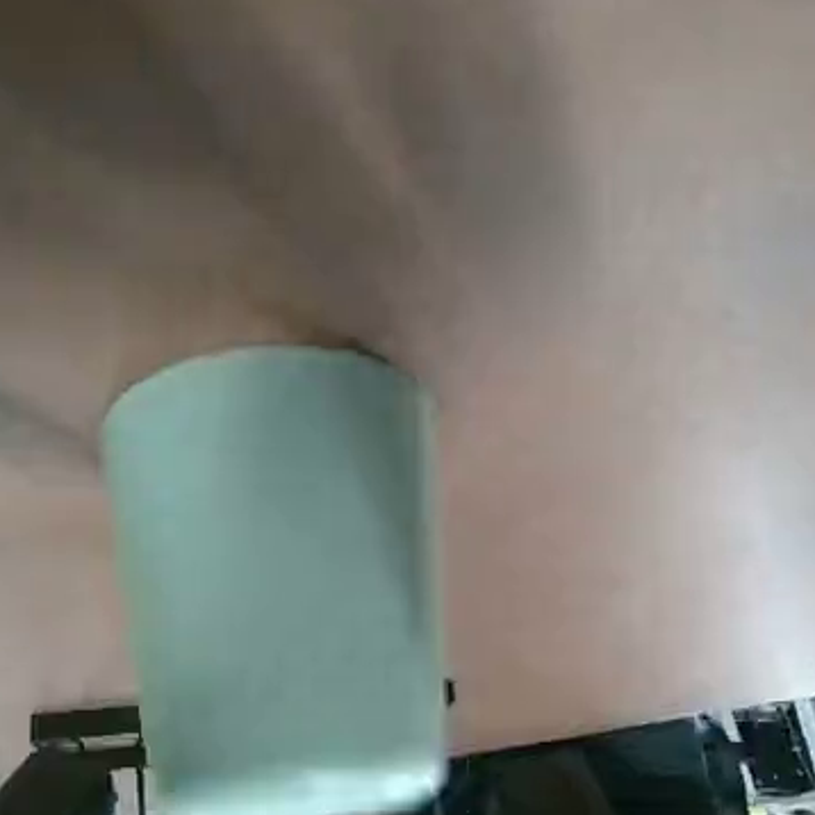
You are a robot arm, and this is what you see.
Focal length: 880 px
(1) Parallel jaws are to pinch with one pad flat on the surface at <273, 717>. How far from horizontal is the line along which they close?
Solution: Approximately 2°.
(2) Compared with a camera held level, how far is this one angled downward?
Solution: Approximately 29°.
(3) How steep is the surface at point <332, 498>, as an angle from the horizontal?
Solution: Approximately 84°.
